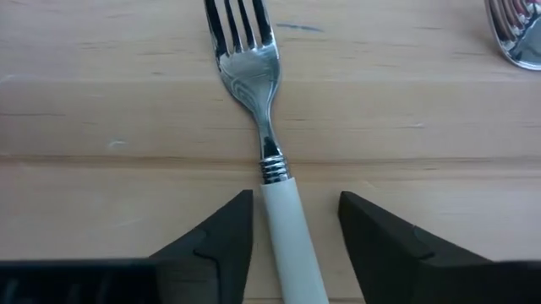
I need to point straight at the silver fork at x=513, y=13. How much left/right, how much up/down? 0.078 meters to the right and 0.070 meters up, roughly.
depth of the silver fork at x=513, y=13 Depth: 0.100 meters.
